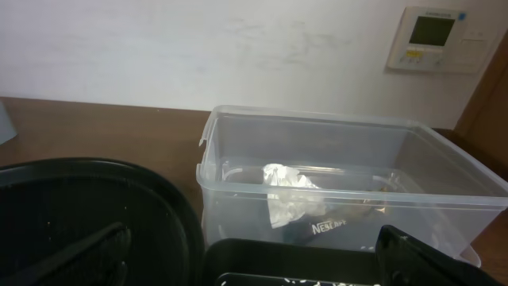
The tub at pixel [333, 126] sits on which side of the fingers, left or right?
Right
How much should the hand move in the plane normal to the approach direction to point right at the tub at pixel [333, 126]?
Right 124 mm, down 71 mm
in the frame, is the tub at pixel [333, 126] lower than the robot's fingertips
No
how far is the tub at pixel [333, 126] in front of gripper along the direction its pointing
300 mm
